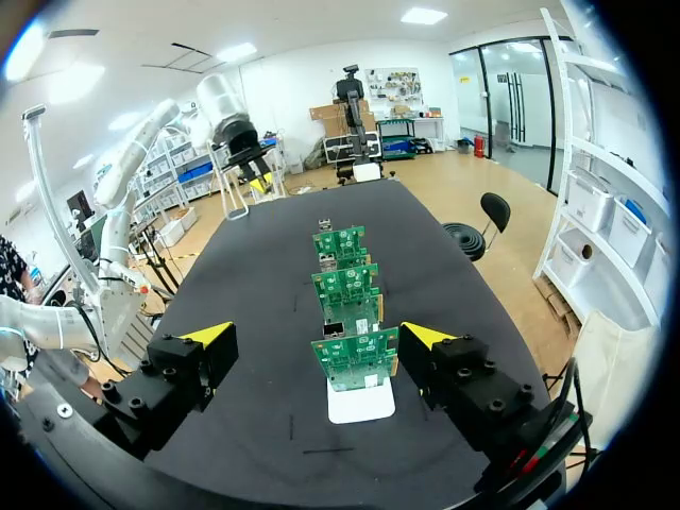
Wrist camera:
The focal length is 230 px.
Operator: how far between the white stand at <361, 403> and pixel <344, 172>
(Unit: m) Leave out the unit.
Robot: 2.54
Operator: Can you measure pixel <217, 421> to pixel <494, 156>, in m? Leave out the unit.
Robot: 4.96
Operator: Depth-wise, pixel <492, 298> or the white stand at <361, 403>: which comes first?
Robot: white stand at <361, 403>
Operator: Please identify which of pixel <217, 421> and pixel <418, 160> is nearest the camera.
Robot: pixel <217, 421>
Operator: Which of these is closer to the viewer: pixel <494, 156> or pixel <344, 172>?
Robot: pixel <344, 172>
Operator: How far away does pixel <421, 190> sit from the point where this was shot, in m? Leave out the unit.
Robot: 2.48
Operator: Estimate depth: pixel <233, 225>. (Unit: m) Leave out the unit.
Robot: 0.74
Operator: How far is pixel <233, 225> from pixel <492, 298>, in m? Leave out the unit.
Robot: 0.76
